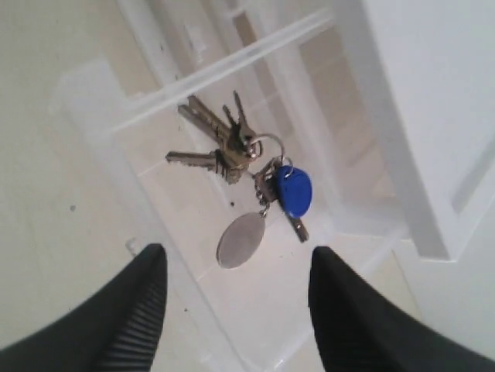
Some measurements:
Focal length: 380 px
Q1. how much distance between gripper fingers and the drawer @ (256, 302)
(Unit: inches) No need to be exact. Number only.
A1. 12

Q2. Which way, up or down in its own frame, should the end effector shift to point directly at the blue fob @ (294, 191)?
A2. down

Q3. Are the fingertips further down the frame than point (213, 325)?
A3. no

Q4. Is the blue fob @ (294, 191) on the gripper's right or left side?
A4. right

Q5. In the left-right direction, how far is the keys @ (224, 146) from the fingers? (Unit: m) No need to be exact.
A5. 0.01 left

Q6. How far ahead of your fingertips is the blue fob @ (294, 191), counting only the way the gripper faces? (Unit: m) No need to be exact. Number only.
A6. 0.12

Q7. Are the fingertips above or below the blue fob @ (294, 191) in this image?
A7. below

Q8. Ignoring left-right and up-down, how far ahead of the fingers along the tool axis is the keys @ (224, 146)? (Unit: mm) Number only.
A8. 110

